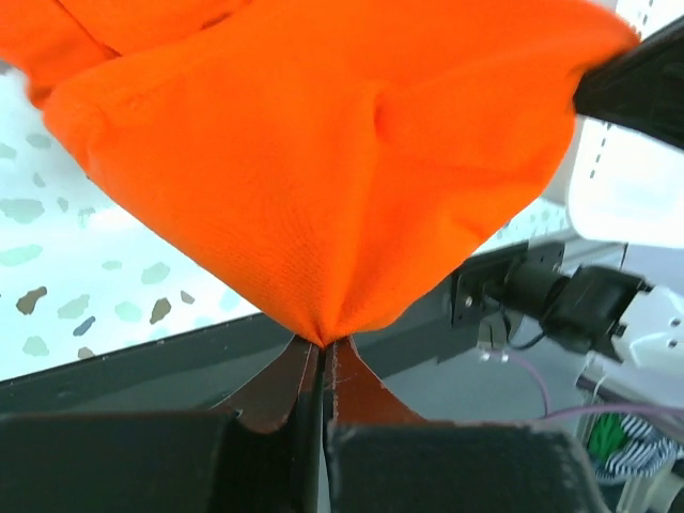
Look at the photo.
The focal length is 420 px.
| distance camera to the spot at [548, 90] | 0.17 m |
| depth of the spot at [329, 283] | 0.13 m |
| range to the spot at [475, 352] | 0.52 m |
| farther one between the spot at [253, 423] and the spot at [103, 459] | the spot at [253, 423] |
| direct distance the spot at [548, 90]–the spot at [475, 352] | 0.41 m |
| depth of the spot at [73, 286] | 0.26 m |
